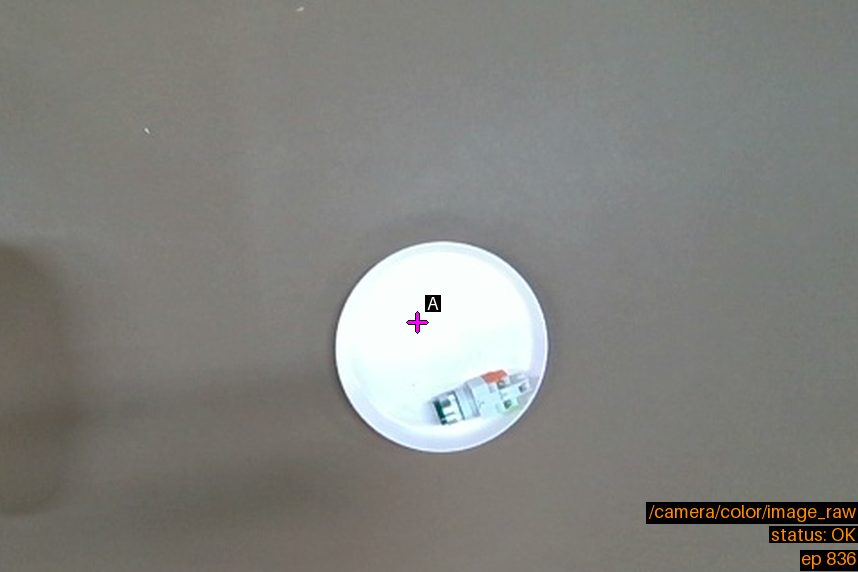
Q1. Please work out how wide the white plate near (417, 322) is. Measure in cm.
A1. The estimated width of the white plate near (417, 322) is 18.9 cm.

